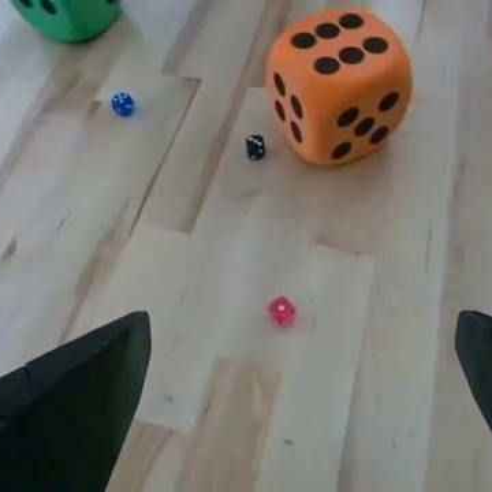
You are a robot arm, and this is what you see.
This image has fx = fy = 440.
From fingertips to the orange die at (x=338, y=85), what's the distance? Round it. Say it as you would aloud.

Twenty-one centimetres.

remaining end effector advance to the tiny pink die at (x=283, y=313)? Round it. Say it as you would aloud.

Fifteen centimetres.

